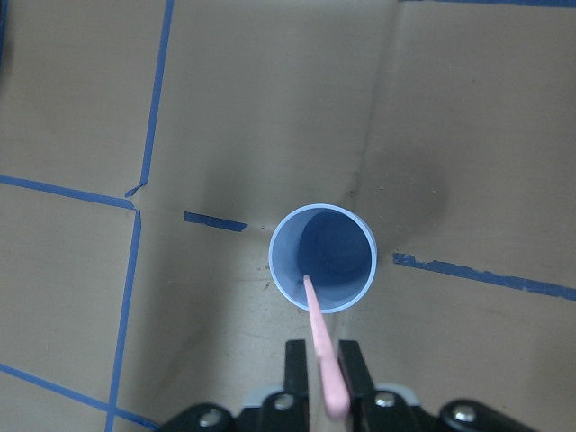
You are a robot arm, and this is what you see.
Under 900 millimetres from the camera, the cup seen at (x=335, y=247)? Return JSON.

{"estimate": true}

How far back from the lens is point (x=422, y=262) (millimetres)? Return JSON.

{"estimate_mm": 377}

Tell me the distance from the camera to point (x=146, y=314). (Unit: millimetres) Return JSON.

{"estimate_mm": 463}

How much larger is the depth of point (x=136, y=373) than that of point (x=313, y=62) (millimetres)? Return JSON.

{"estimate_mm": 67}

Camera-wise, point (x=562, y=316) or point (x=224, y=263), which is closer? Return JSON.

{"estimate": "point (x=562, y=316)"}

distance camera point (x=194, y=265)
(Unit: millimetres) Return JSON.

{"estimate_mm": 444}

